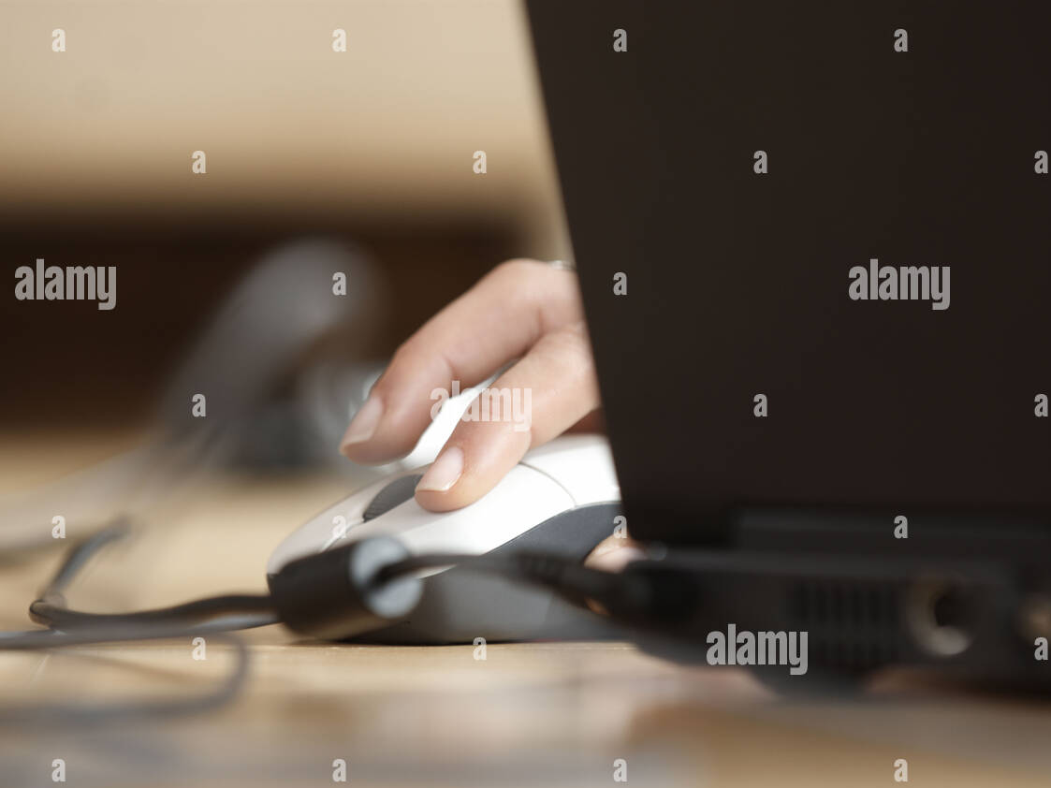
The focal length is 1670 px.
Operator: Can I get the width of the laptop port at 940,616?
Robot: About 0.012 m.
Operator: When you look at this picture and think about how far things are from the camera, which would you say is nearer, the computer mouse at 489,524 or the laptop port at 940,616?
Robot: The laptop port.
